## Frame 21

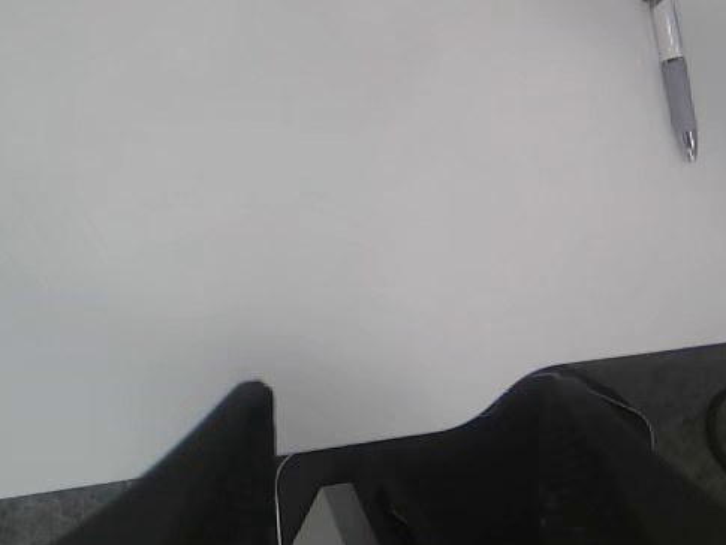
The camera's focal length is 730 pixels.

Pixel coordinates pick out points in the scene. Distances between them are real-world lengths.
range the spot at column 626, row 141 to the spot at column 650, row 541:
0.341 m
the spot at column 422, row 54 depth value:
0.364 m
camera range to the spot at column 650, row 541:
0.075 m
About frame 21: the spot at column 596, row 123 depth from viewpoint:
0.380 m
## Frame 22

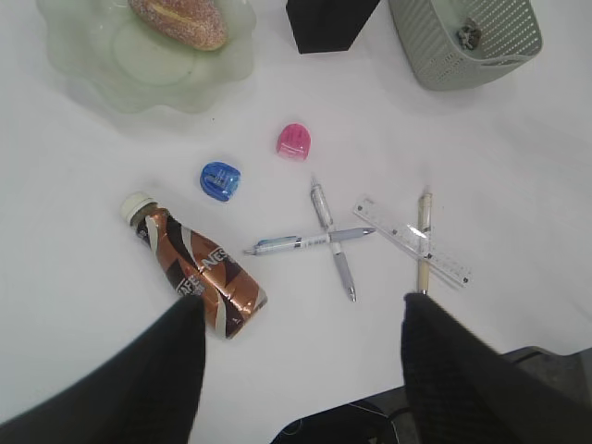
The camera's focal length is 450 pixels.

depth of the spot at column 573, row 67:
0.726 m
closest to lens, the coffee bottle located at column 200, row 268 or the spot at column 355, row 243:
the coffee bottle located at column 200, row 268
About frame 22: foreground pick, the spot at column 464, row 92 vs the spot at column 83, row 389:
the spot at column 83, row 389
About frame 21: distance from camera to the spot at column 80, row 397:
0.333 m
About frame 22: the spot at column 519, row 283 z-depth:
0.579 m
